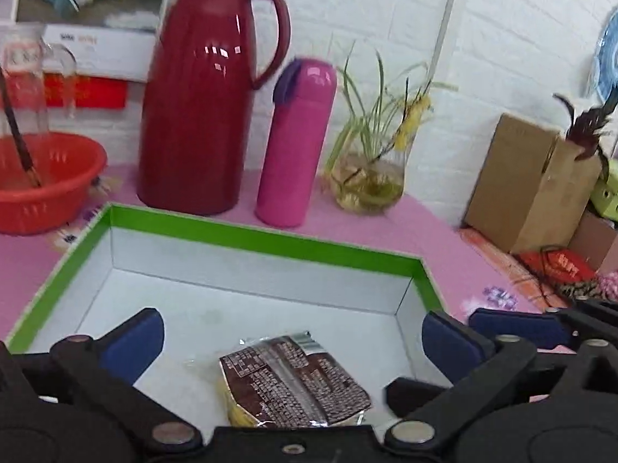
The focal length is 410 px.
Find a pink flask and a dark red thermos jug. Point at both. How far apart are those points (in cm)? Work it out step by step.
Pink flask: pixel (303, 97), depth ≈ 41.5 cm
Dark red thermos jug: pixel (203, 80), depth ≈ 41.3 cm
Gap across the image ≈ 11.0 cm
Depth gap = 41.5 - 41.3 = 0.2 cm
Straight-line distance = √(gap across the image² + depth gap²) = √(11.0² + 0.2²) = 11.0 cm
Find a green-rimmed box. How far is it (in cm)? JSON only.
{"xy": [224, 286], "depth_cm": 35.5}
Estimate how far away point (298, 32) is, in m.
0.529
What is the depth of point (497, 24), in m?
0.620
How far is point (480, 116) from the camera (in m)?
0.715
